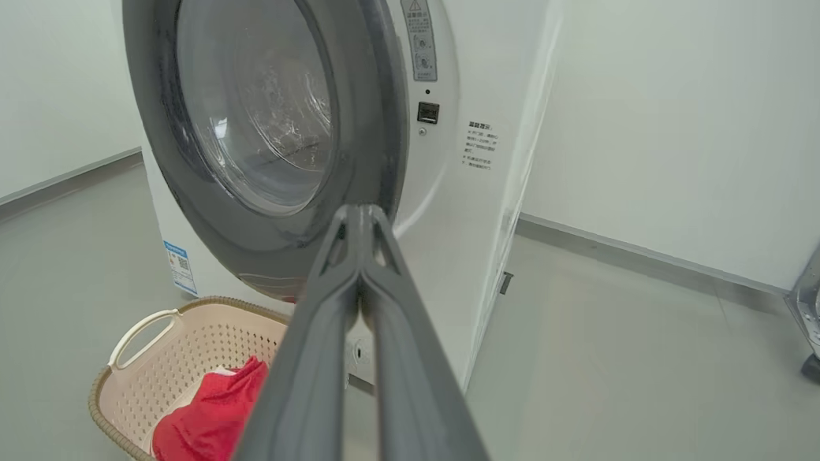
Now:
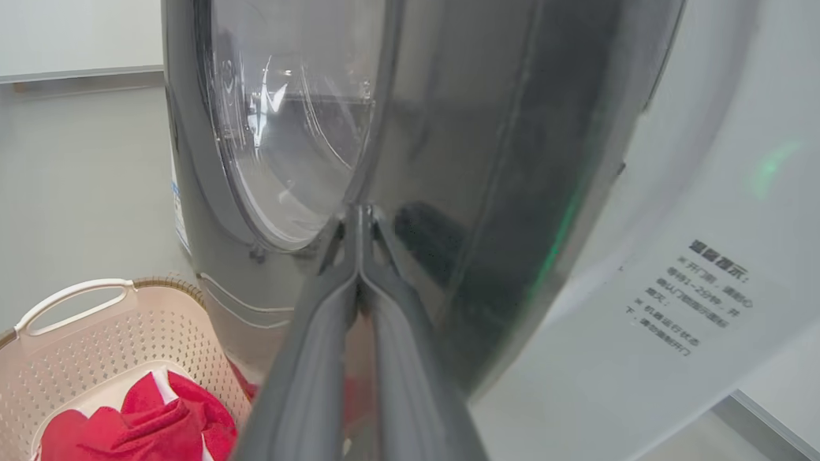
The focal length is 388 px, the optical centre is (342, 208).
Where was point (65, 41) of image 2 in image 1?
out of view
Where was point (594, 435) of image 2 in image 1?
[479, 229]
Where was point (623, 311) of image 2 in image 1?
[461, 164]
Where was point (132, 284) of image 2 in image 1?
[177, 311]
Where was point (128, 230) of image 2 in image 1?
[130, 299]
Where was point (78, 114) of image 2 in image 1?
[27, 230]
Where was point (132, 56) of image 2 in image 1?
[56, 164]
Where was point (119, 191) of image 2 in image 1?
[103, 275]
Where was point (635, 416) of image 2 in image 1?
[487, 208]
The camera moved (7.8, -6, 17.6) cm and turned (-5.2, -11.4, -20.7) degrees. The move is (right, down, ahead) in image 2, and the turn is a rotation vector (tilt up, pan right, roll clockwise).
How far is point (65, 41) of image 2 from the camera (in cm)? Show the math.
Match in image 1: out of view, so can't triangulate
Estimated depth ≈ 83.1 cm
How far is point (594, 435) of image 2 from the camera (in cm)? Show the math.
Match in image 1: (479, 229)
Lens distortion: too large to triangulate
Estimated depth ≈ 17.7 cm
